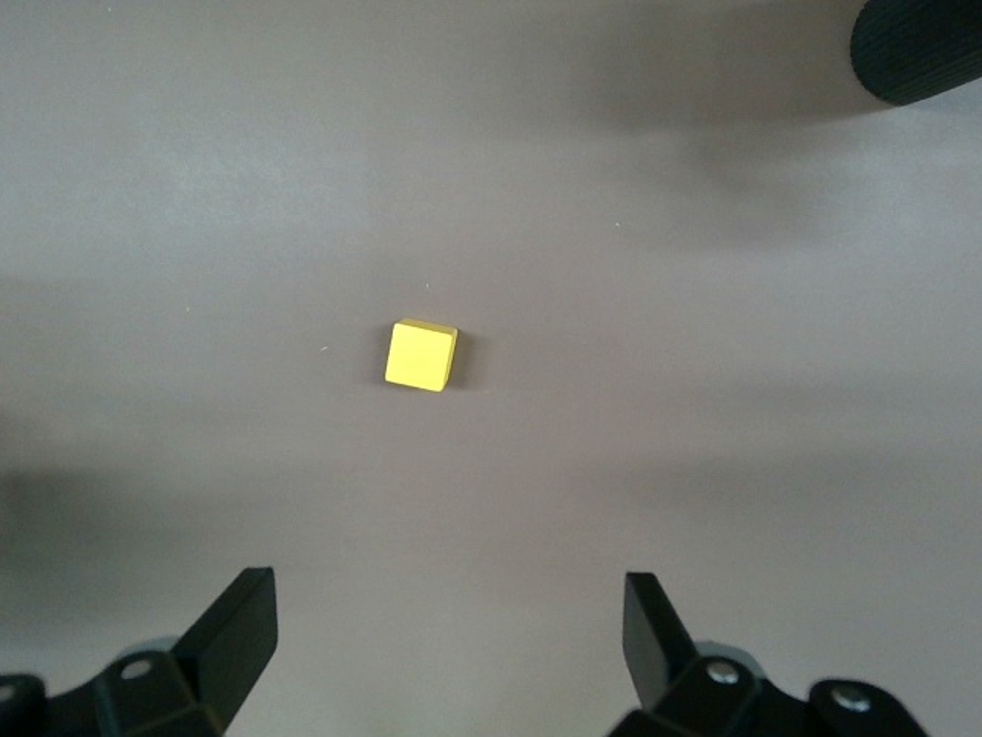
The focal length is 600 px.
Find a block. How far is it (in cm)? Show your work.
Location: (419, 353)
Endpoints: (388, 349), (451, 361)
Apparent span = √((451 - 388)² + (361 - 349)²) = 64 px
Real span ≈ 5.3 cm
Distance = focal length × real span / apparent span = 600 × 5.3 / 64 = 49.7 cm
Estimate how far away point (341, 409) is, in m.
0.549
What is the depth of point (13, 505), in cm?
58.0
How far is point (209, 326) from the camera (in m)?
0.540
